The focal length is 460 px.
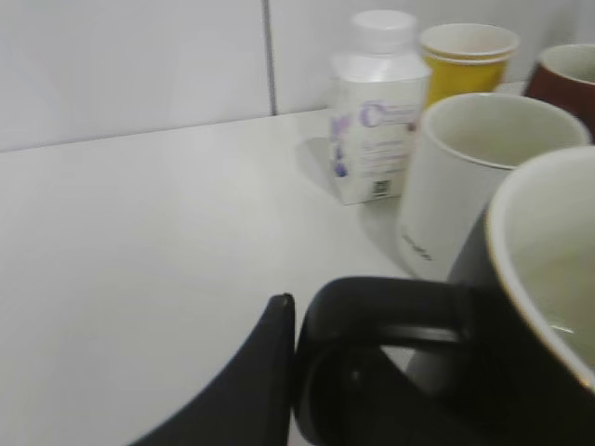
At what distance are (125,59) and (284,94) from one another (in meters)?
0.145

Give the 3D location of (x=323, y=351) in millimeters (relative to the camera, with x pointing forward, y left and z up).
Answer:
(86, -5, -27)

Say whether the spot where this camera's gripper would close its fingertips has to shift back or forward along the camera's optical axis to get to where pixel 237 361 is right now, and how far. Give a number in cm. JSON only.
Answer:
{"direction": "back", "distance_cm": 3.5}

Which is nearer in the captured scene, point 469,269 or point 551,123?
point 469,269

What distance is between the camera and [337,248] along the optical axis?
0.968ft

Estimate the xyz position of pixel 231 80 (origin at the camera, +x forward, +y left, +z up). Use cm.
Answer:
(42.9, 6.1, 11.9)

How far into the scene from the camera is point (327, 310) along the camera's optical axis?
88 mm

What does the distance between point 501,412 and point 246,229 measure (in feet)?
0.814

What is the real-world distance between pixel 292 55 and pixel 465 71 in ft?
0.534

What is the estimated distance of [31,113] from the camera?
0.407 meters

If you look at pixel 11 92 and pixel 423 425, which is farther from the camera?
pixel 11 92

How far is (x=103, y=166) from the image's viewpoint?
15.26 inches

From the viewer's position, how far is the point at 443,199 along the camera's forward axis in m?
0.234

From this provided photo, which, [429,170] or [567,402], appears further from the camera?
[429,170]

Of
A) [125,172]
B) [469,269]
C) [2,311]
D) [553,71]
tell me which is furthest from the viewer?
[125,172]

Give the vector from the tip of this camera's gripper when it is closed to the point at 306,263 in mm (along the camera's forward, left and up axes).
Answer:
(165, -3, 0)

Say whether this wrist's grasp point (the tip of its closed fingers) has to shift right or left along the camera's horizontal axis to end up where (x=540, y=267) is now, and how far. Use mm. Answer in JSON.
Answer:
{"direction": "right", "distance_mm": 62}

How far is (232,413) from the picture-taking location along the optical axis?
6.8 centimetres

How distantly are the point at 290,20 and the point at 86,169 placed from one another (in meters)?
0.218

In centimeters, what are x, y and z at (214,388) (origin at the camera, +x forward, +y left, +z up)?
(7.6, 1.4, -3.0)

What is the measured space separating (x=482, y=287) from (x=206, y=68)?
383 mm

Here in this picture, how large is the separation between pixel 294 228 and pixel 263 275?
48 mm

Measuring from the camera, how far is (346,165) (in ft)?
1.040

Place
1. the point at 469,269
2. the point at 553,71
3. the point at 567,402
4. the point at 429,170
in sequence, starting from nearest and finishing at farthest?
1. the point at 567,402
2. the point at 469,269
3. the point at 429,170
4. the point at 553,71

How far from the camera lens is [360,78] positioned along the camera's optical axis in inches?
11.05

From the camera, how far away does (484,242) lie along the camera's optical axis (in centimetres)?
8.1

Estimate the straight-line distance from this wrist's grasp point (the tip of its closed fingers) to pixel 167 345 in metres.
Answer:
0.145
